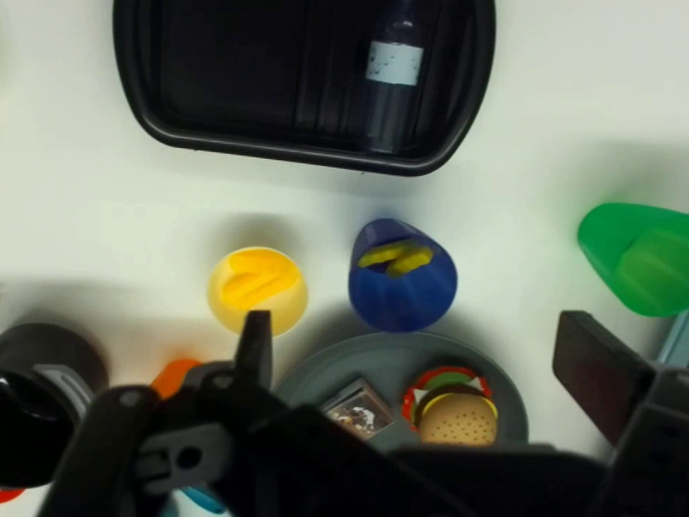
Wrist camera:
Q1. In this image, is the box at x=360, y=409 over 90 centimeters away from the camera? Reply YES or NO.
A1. NO.

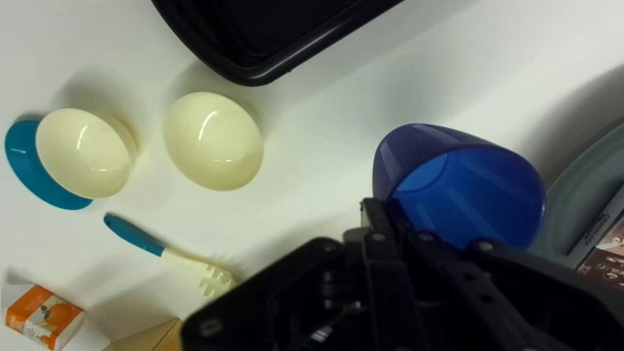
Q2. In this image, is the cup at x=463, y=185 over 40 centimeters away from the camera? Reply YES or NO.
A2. NO.

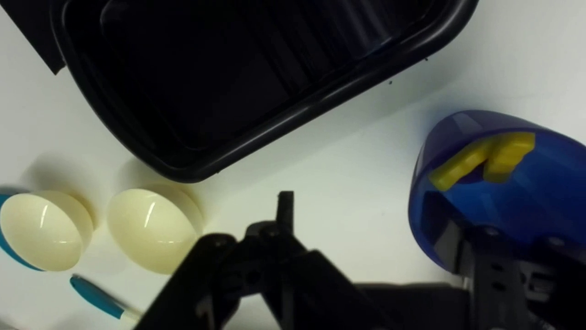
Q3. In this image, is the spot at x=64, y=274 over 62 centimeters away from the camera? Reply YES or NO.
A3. NO.

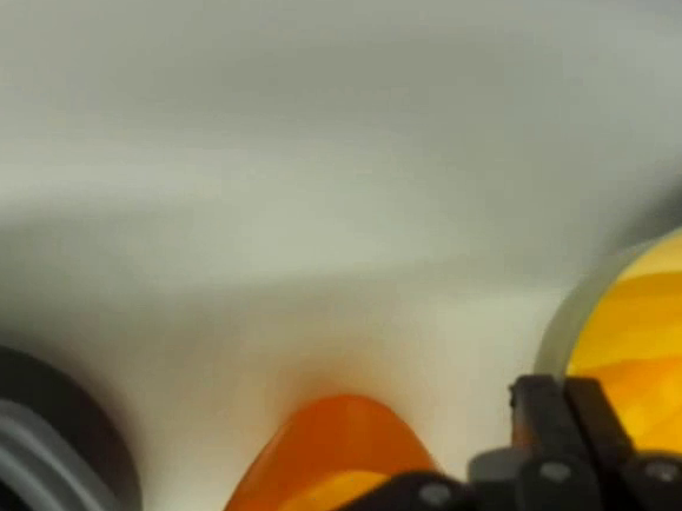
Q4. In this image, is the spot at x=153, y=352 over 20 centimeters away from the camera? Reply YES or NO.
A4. YES.

